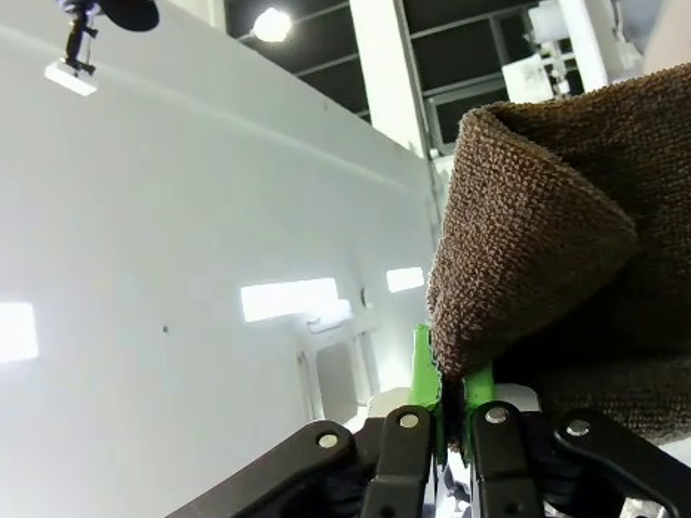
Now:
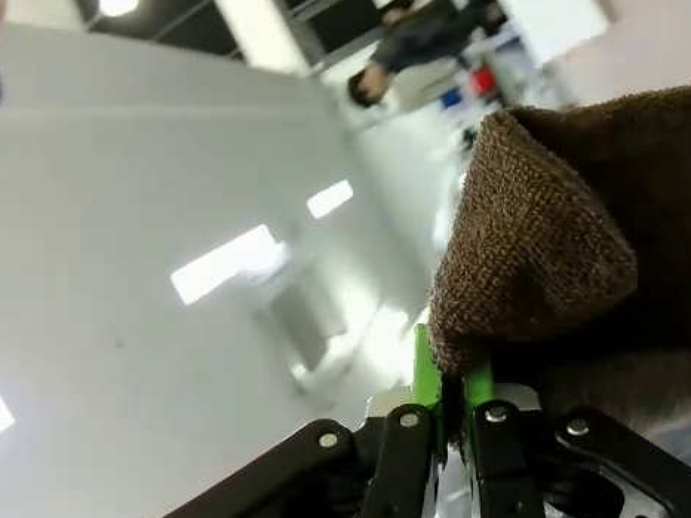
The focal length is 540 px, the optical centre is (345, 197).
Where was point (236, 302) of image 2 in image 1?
[287, 337]
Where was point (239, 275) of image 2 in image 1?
[298, 315]
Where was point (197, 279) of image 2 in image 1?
[259, 304]
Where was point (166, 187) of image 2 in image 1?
[262, 208]
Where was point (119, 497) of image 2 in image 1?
[108, 465]
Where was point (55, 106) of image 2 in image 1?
[188, 93]
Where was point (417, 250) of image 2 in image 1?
hidden
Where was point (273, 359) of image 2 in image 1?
[301, 404]
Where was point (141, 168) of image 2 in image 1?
[245, 181]
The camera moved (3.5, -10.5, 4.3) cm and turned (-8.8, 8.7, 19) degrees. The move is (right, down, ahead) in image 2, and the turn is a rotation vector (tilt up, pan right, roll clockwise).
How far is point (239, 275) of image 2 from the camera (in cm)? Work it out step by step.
Match in image 1: (298, 315)
Lens distortion: small
With the camera's turn undone = (298, 315) rotated by (8.8, -8.7, -19) degrees = (245, 255)
Shift in y = 255 − 275 = -20 px
Pixels from centre = 255 − 197 = 58 px
Depth = (focal length × move down − pixels from centre × move ahead) / shift = (540 × (-10.5) − 58 × 4.3) / (-20) = (-5670 − 249.4) / (-20) = -5919.4 / (-20) = 296.0 cm
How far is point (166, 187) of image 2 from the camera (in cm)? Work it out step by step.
Match in image 1: (262, 208)
Lens distortion: small
With the camera's turn undone = (262, 208) rotated by (8.8, -8.7, -19) degrees = (171, 167)
Shift in y = 167 − 187 = -20 px
Pixels from centre = 167 − 197 = -30 px
Depth = (focal length × move down − pixels from centre × move ahead) / shift = (540 × (-10.5) − (-30) × 4.3) / (-20) = (-5670 − (-129)) / (-20) = -5541 / (-20) = 277.1 cm
